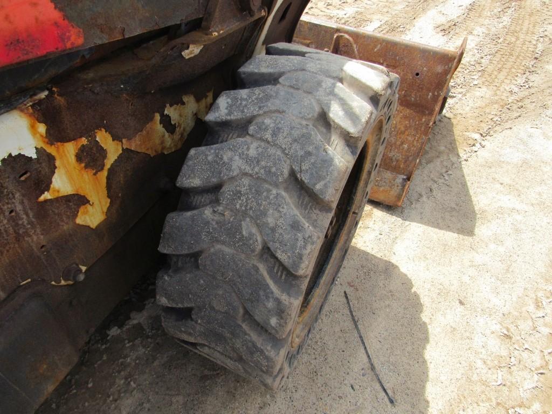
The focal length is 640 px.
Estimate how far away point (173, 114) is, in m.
1.324
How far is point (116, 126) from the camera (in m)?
1.184
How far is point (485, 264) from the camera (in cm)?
206.8
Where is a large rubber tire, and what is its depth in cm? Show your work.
Pixel: (273, 206)
Opposite edges: (212, 358), (330, 54)
Apparent span = √((330 - 212)² + (358 - 54)²) = 326 px
Actual span ≈ 65.0 cm
Depth = focal length × actual span / apparent span = 640 × 65.0 / 326 = 127.6 cm
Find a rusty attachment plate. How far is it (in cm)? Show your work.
Pixel: (413, 92)
Opposite edges: (366, 31), (408, 188)
Apparent span = √((408 - 366)² + (188 - 31)²) = 163 px
Actual span ≈ 57.9 cm
Depth = focal length × actual span / apparent span = 640 × 57.9 / 163 = 227.3 cm
